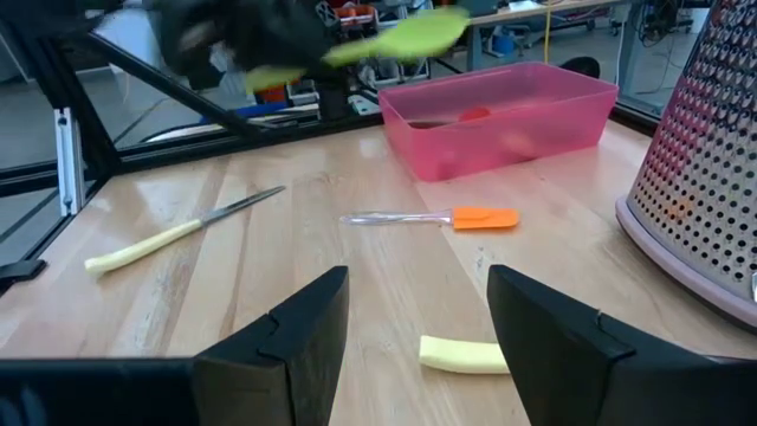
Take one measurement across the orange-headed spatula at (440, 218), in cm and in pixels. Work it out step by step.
Real size ≈ 17.2 cm
Opposite edges: (341, 218), (518, 218)
Size in the image = 518 - 341 = 177 px
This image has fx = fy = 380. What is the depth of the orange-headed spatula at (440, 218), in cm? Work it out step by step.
Depth = focal length * real size / size in the image = 380 * 17.2 / 177 = 36.9 cm
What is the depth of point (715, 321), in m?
0.245
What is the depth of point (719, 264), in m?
0.236
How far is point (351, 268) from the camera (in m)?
0.326
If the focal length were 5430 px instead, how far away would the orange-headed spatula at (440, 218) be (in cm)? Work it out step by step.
Depth = focal length * real size / size in the image = 5430 * 17.2 / 177 = 527.7 cm
